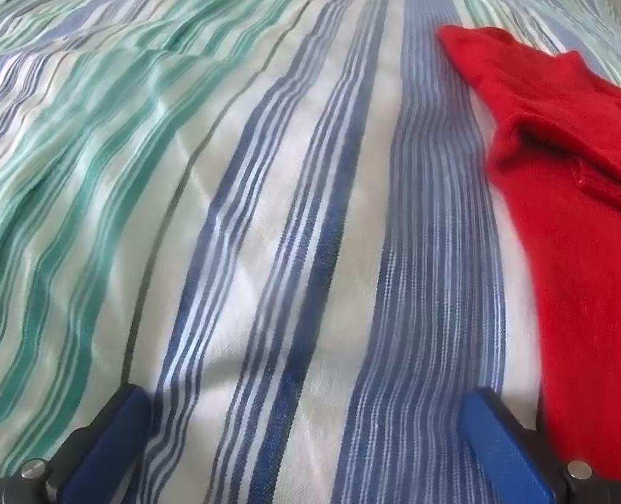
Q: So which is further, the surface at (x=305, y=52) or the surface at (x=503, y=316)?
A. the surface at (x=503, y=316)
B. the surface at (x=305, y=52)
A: B
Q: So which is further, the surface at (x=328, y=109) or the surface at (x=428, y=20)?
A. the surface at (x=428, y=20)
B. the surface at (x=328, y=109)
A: A
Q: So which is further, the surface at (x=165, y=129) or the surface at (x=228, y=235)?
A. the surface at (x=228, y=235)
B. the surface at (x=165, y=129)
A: B
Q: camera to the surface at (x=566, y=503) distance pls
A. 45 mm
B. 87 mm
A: A
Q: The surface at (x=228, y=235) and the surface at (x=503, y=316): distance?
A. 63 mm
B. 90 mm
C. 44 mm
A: B
